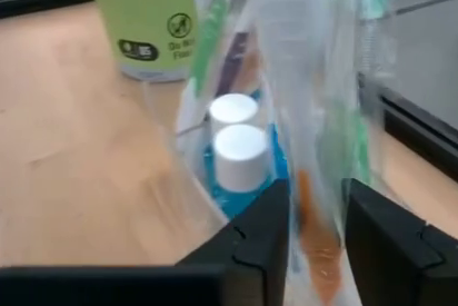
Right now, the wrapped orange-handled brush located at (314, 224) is 0.5 inches from the gripper tips.
